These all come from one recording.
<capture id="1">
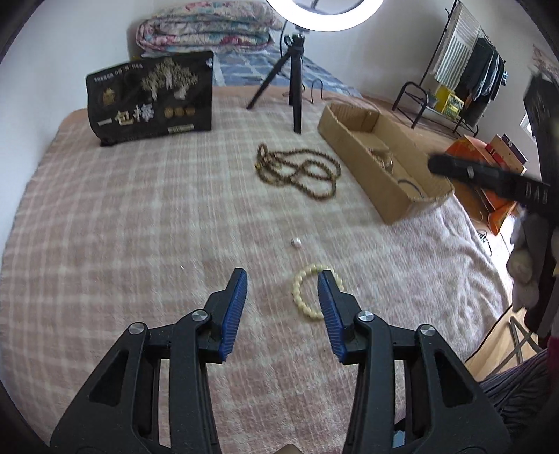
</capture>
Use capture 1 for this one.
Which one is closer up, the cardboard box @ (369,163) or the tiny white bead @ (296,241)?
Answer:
the tiny white bead
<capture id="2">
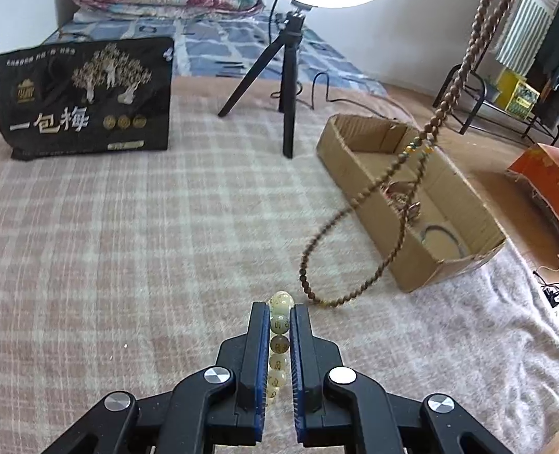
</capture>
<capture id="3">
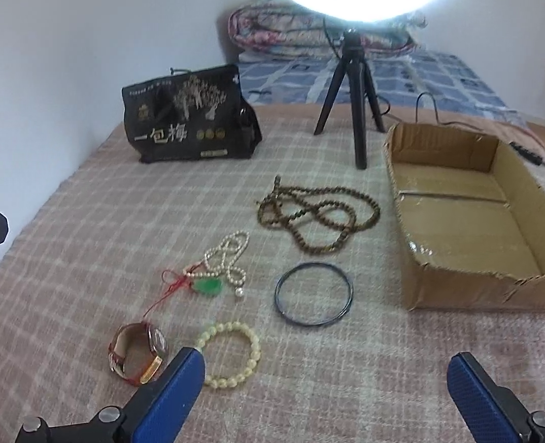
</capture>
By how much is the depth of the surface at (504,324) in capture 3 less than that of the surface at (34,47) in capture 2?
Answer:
1.3 inches
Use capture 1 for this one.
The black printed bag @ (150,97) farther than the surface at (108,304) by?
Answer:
~4.4 inches
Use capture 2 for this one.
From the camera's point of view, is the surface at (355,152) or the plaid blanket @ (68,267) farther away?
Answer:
the surface at (355,152)
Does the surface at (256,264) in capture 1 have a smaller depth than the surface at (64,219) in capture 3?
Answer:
yes
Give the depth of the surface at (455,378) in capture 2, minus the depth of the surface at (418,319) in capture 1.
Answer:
2.1 inches
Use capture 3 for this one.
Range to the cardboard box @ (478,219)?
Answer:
~12.0 inches
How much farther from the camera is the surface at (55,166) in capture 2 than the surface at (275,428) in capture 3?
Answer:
5.4 inches
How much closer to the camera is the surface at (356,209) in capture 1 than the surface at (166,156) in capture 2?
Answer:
3.3 inches
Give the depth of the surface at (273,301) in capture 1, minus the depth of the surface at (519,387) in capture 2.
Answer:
-2.6 inches
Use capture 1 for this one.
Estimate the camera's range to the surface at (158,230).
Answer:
~8.8 inches
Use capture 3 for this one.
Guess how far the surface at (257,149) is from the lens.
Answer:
~19.9 inches
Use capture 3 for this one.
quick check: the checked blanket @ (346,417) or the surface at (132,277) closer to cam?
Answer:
the checked blanket @ (346,417)
